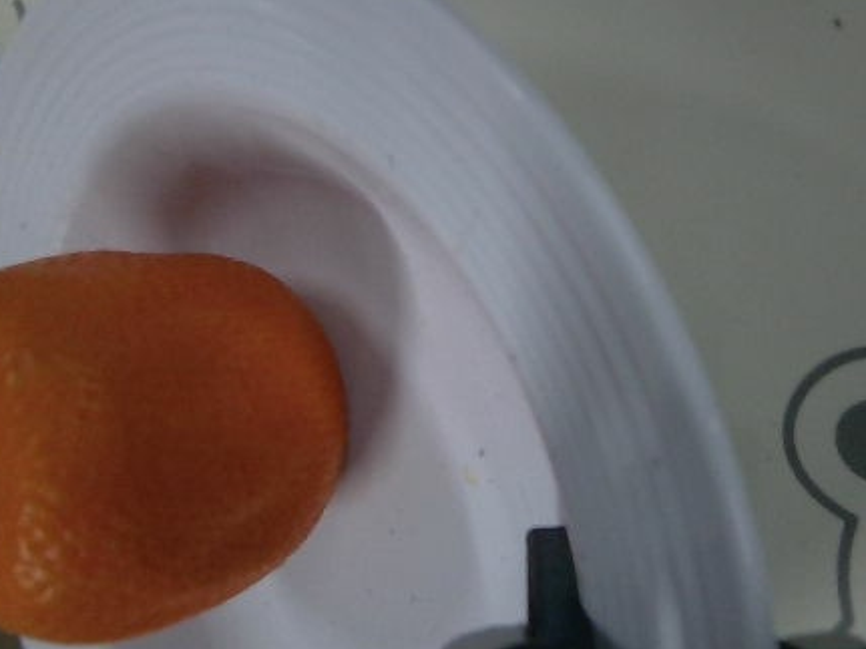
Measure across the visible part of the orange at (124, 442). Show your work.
Actual size ≈ 6.5 cm
Opposite edges: (124, 254), (124, 637)
Size in the image = 637 - 254 = 383 px
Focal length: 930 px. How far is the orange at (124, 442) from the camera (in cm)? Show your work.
Distance = focal length × actual size / size in the image = 930 × 6.5 / 383 = 15.8 cm
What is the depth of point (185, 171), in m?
0.176
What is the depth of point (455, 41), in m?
0.118
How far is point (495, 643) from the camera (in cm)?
11.7
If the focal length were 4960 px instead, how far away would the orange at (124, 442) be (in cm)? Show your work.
Distance = focal length × actual size / size in the image = 4960 × 6.5 / 383 = 84.2 cm
